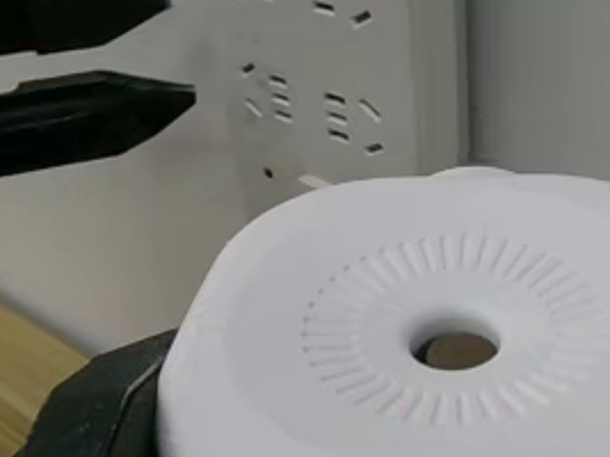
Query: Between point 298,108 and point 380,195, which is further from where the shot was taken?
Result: Point 298,108.
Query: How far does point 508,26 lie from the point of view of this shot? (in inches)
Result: 9.7 inches.
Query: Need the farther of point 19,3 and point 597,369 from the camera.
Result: Point 19,3.
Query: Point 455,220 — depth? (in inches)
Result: 4.0 inches.
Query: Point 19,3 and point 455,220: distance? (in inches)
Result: 10.4 inches.
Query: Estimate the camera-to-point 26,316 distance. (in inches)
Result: 25.2 inches.
